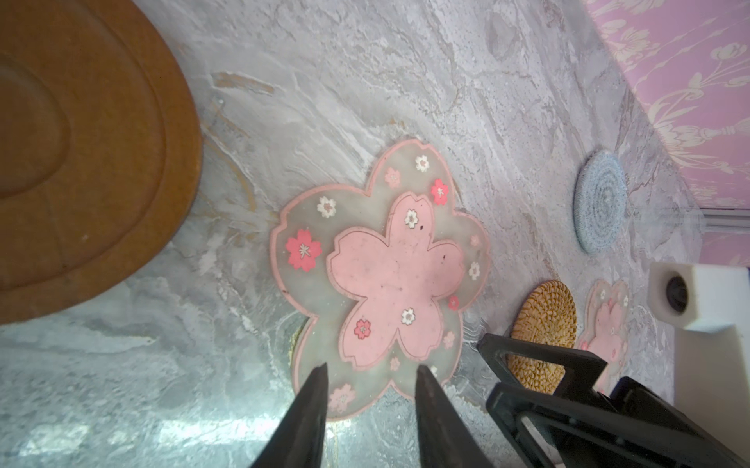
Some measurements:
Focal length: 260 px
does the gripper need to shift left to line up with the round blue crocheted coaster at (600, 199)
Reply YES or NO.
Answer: NO
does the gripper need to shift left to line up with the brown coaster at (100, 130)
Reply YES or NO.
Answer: YES
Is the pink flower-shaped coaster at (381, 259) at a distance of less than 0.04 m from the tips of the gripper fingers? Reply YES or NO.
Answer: NO
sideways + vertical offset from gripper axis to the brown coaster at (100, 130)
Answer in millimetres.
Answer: In the gripper's frame, pointing the fingers straight at the brown coaster at (100, 130) calls for a shift of 87 mm to the left and 76 mm up.
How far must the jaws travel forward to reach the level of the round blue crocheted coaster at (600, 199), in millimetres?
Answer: In the gripper's forward direction, the gap from the tips to the round blue crocheted coaster at (600, 199) measures 195 mm.
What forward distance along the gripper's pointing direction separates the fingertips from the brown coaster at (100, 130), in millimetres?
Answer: The axial distance from the jaws to the brown coaster at (100, 130) is 29 mm.
